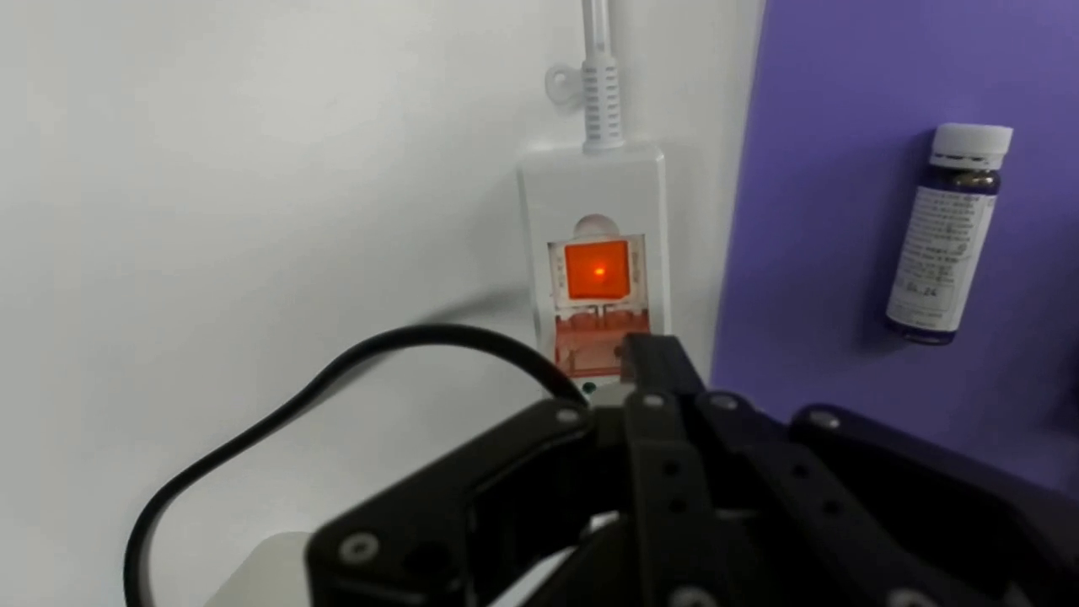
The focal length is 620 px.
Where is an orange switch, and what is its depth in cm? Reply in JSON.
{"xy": [598, 269], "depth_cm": 21.3}
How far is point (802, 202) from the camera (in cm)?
23.8
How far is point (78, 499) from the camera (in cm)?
30.6
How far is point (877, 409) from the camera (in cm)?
26.4
